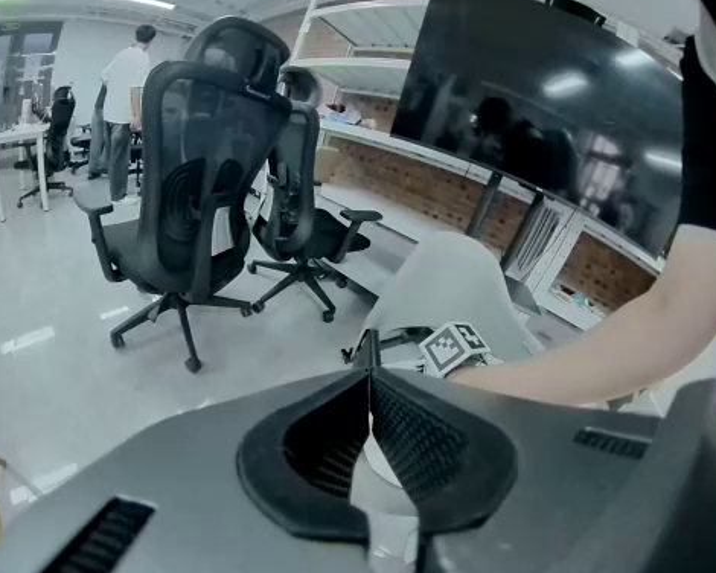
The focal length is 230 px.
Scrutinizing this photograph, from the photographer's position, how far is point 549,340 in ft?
4.748

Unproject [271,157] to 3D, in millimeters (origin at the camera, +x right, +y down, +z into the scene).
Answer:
(-441, -640, 1017)

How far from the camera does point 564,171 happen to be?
56.9 centimetres

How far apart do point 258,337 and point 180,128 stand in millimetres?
922

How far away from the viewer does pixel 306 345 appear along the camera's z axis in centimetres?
113.1

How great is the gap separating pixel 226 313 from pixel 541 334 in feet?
7.029

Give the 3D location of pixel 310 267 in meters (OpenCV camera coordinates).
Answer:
(-0.302, -0.117, 1.425)

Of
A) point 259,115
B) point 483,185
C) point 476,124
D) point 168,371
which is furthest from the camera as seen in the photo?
point 483,185

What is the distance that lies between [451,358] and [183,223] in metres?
0.783

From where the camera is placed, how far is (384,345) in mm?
1181

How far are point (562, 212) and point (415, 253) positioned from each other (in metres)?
0.803

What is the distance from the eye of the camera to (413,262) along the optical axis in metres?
0.534

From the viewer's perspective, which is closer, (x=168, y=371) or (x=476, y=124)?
(x=476, y=124)

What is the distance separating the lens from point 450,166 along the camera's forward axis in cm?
141.9

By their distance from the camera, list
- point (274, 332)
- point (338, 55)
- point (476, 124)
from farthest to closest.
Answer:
point (338, 55) > point (274, 332) > point (476, 124)

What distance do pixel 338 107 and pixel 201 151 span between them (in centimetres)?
148.5

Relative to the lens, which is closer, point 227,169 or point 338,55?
point 227,169

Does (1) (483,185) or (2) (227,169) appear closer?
(2) (227,169)

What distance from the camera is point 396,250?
6.551ft

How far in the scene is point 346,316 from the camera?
1.382 meters

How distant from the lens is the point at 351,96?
1.685 metres

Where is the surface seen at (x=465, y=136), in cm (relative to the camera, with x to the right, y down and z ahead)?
(39.1, -54.2, 68.2)

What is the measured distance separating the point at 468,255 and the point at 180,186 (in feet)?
2.731
